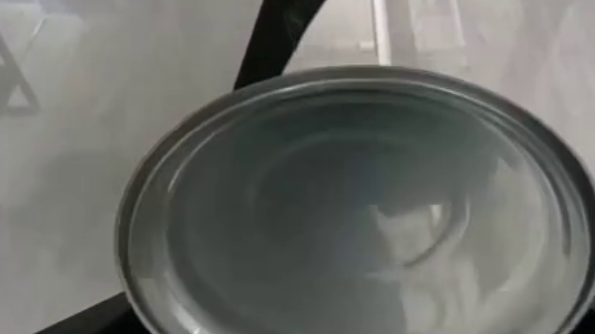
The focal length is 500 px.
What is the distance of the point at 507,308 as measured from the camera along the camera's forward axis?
0.251 feet

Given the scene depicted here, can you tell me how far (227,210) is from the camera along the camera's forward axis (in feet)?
0.294

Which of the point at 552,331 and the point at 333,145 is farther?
the point at 333,145

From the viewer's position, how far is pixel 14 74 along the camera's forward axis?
7.25 inches

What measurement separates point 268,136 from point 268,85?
0.042ft

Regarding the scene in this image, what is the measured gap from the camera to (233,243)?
8.5cm

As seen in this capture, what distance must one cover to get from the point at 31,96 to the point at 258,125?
0.113m

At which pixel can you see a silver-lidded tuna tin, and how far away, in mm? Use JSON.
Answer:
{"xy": [358, 243], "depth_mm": 85}

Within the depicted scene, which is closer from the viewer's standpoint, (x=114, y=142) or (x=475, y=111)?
(x=475, y=111)

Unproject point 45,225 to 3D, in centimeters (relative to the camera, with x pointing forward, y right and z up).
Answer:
(14.0, -7.0, -1.7)

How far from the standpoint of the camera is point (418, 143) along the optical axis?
3.87 inches

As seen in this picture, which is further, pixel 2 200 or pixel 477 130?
pixel 2 200

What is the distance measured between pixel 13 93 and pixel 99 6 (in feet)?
0.187

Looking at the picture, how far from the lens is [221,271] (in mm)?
82

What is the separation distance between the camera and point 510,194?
8.9 cm

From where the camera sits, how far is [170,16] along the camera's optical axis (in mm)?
208

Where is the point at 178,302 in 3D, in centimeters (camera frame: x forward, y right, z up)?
(7.8, -1.9, -2.2)
